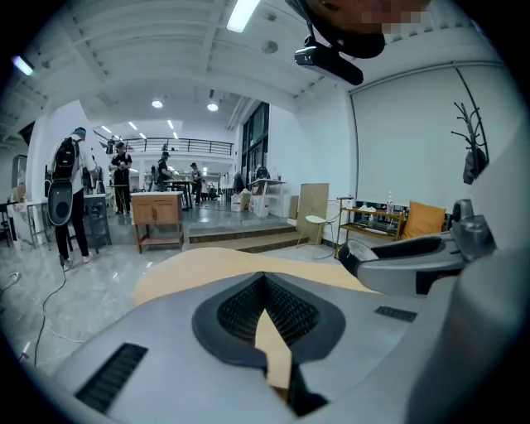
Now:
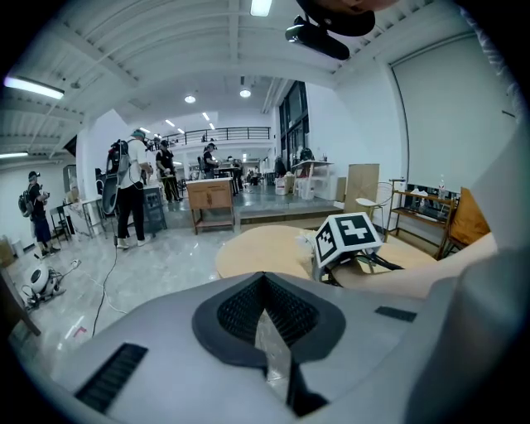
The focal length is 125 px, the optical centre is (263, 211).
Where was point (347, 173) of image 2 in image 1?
[299, 192]
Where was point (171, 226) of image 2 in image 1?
[115, 242]
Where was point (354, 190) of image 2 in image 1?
[305, 207]
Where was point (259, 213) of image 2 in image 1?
[209, 230]
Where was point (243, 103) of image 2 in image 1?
[210, 116]
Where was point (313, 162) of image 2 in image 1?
[267, 181]
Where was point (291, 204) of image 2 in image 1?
[244, 221]
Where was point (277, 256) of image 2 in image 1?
[200, 285]
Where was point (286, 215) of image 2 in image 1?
[237, 233]
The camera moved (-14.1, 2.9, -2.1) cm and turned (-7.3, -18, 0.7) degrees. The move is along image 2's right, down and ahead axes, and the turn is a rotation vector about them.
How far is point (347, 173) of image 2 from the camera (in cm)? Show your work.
In image 1: (299, 192)
Lens distortion: too large to triangulate
Estimated depth: about 201.1 cm
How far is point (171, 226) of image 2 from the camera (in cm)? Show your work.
In image 1: (115, 242)
Lens distortion: too large to triangulate
Estimated depth: about 189.1 cm
